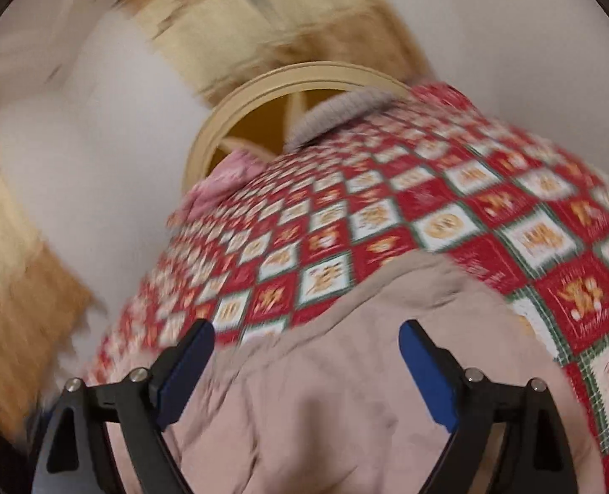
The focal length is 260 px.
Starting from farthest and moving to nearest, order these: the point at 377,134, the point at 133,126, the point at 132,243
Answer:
the point at 132,243, the point at 133,126, the point at 377,134

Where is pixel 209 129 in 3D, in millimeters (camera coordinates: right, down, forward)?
(-664, -827, 1579)

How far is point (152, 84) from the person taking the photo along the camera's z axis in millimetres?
1432

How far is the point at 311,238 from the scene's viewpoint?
470 mm

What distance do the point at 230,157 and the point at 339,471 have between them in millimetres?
1715

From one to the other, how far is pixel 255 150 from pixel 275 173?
61.6 centimetres

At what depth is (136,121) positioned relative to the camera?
159.8 cm

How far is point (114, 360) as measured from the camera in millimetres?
545

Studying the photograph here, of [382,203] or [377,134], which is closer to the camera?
[382,203]

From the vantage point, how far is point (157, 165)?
1.80 metres

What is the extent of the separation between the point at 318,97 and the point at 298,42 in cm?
39.6

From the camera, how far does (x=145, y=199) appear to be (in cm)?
197.7

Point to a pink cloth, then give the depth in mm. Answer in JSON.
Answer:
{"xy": [222, 176], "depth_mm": 1325}

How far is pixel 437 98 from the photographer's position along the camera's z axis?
1.10 meters

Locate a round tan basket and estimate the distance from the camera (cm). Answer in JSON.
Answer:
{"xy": [235, 113], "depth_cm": 150.7}

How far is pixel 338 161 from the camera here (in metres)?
0.80

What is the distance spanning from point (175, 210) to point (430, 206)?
2.00 meters

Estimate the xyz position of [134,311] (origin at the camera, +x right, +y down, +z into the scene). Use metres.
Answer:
(-0.626, 0.235, 0.772)

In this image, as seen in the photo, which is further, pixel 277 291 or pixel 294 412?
pixel 277 291
